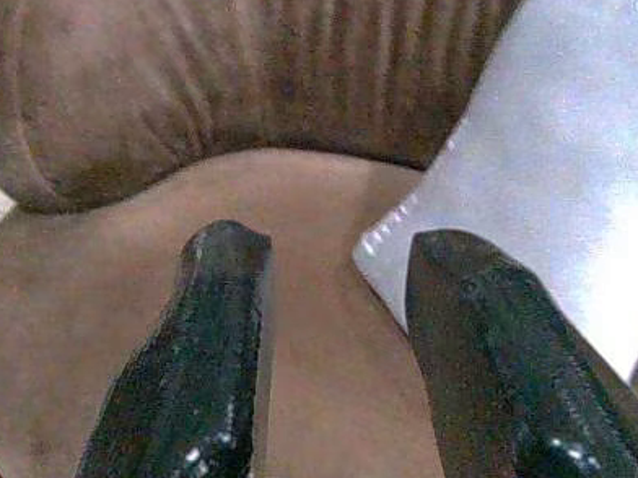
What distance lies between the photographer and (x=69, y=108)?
0.597 m

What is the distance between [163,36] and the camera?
0.634m

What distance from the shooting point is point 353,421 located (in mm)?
478

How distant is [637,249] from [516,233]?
0.076m

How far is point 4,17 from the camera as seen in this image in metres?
0.558

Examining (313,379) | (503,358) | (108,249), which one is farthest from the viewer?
(108,249)

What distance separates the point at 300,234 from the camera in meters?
0.634

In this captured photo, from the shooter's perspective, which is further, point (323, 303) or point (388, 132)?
point (388, 132)

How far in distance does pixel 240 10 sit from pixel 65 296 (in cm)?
33.3

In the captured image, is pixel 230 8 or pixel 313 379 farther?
pixel 230 8

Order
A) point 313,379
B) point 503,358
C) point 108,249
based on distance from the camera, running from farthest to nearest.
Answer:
point 108,249 → point 313,379 → point 503,358

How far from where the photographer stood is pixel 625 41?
461 millimetres

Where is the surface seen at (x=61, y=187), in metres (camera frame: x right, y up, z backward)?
(-0.251, 0.050, -0.627)

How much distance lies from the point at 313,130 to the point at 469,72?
0.603 ft

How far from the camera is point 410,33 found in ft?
2.164

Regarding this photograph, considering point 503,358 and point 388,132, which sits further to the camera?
point 388,132

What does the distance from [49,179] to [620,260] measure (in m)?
0.493

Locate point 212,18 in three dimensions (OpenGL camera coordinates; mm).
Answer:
(-109, 225, -655)

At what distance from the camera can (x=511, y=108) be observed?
500 millimetres

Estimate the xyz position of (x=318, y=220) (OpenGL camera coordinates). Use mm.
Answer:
(-1, 19, -655)

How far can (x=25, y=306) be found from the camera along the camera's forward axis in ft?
1.862

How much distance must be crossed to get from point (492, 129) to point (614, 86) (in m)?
0.089

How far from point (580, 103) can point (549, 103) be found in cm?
2.2
